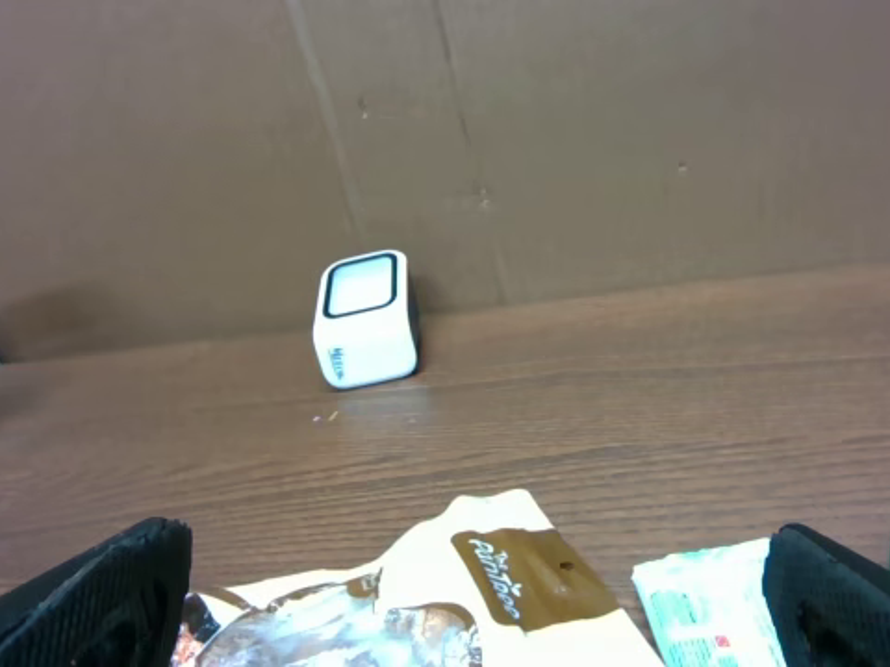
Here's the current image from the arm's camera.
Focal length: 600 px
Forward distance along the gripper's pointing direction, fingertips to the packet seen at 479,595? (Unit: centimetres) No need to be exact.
13
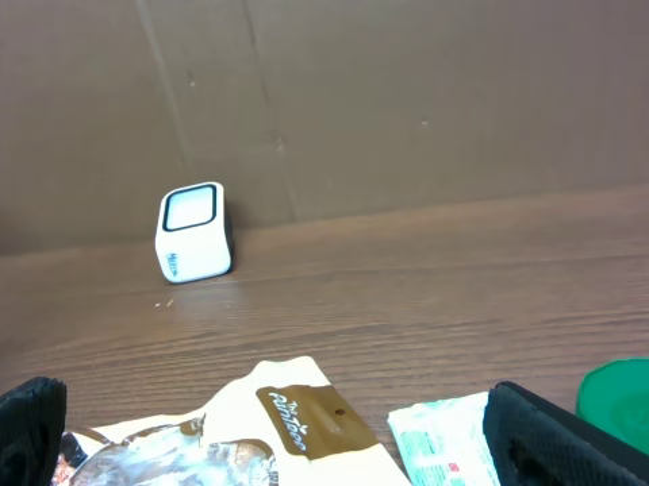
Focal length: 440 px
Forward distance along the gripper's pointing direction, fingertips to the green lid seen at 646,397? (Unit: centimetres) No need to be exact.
7
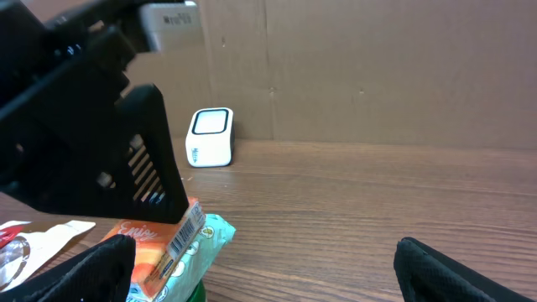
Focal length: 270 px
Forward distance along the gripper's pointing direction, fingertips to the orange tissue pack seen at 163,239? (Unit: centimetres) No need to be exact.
7
